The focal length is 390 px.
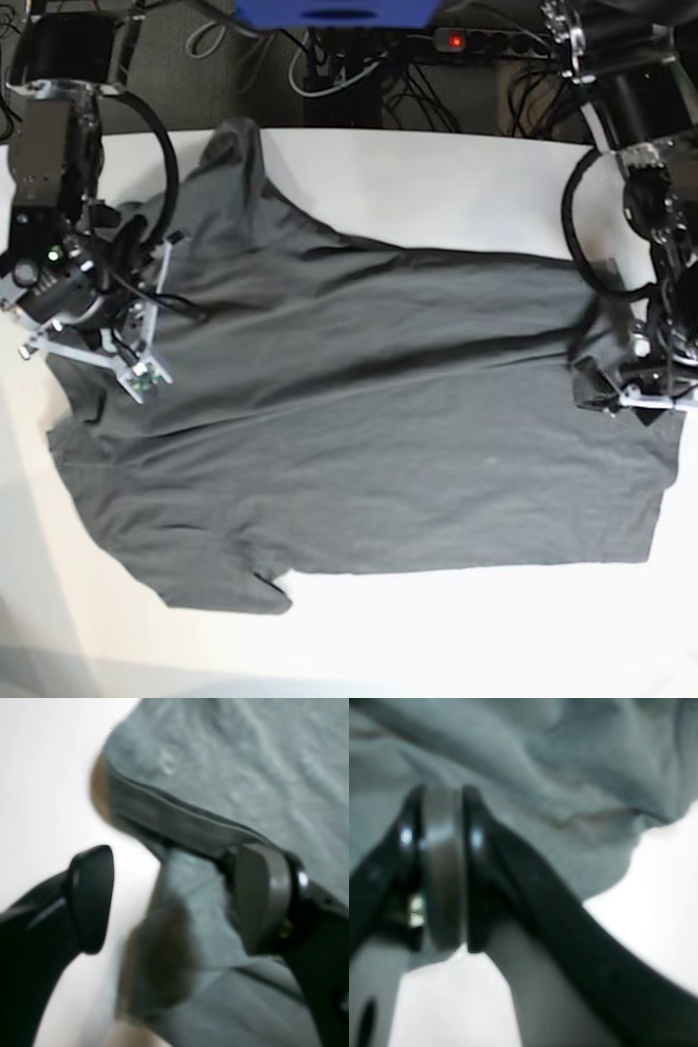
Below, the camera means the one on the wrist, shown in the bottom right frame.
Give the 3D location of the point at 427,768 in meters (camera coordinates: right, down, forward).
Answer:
(-0.037, -0.039, 0.144)

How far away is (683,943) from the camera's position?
0.807 feet

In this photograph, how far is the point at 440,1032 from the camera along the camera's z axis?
0.207m

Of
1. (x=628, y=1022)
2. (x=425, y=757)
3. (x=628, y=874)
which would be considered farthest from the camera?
(x=628, y=874)

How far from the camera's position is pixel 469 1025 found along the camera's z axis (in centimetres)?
21.2

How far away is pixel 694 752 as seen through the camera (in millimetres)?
196

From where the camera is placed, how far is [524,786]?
16.2cm

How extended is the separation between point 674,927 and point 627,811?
0.085 m

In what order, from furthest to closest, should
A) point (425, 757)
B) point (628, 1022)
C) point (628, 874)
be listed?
point (628, 874) → point (425, 757) → point (628, 1022)

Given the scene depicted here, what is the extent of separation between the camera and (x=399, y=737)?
0.138 meters

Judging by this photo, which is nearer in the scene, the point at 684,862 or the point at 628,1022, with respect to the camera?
the point at 628,1022

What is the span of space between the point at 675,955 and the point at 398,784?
0.187m

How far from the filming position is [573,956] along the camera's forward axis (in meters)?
0.064

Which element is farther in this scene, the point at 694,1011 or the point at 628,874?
the point at 628,874

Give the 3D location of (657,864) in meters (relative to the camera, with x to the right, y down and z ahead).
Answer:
(0.067, -0.005, 0.216)

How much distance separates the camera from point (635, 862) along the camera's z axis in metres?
0.210

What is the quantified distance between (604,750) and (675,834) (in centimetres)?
6.7

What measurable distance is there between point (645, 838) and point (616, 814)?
0.030 m

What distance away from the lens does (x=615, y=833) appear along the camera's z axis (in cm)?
18.9

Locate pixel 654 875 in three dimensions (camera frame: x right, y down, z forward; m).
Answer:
(0.066, 0.001, 0.219)

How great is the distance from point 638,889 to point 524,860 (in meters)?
0.146
